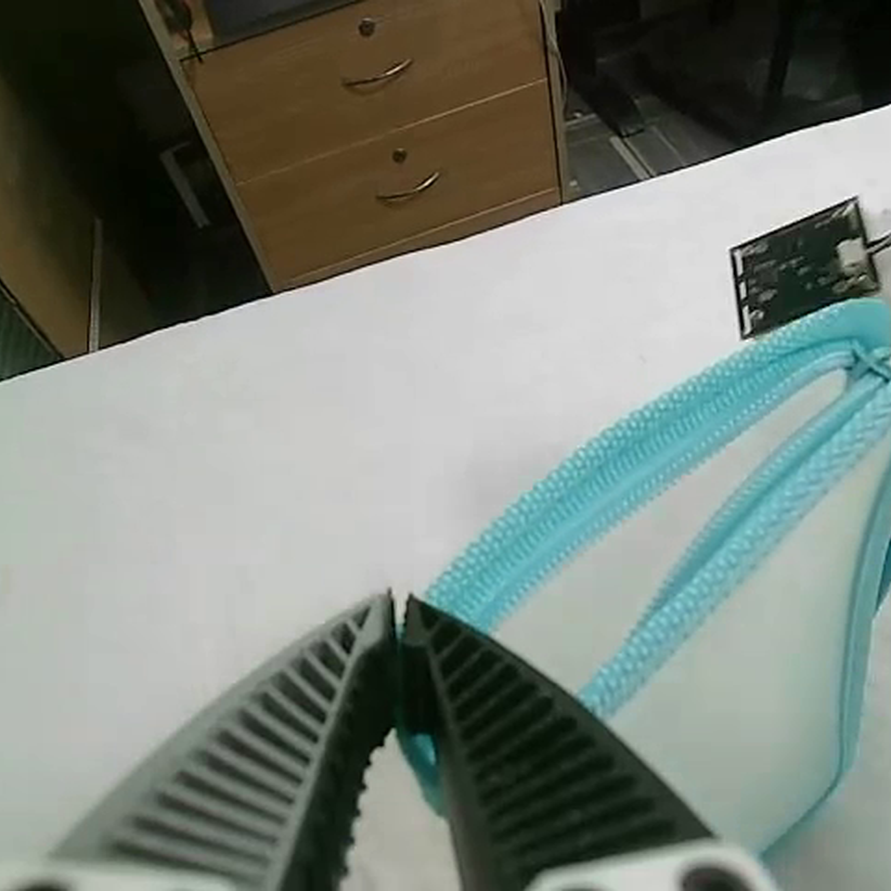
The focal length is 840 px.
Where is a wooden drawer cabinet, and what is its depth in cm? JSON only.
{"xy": [388, 129], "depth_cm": 157.9}
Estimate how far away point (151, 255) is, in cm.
251.8
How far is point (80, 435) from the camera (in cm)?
60.1
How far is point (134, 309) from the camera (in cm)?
219.1
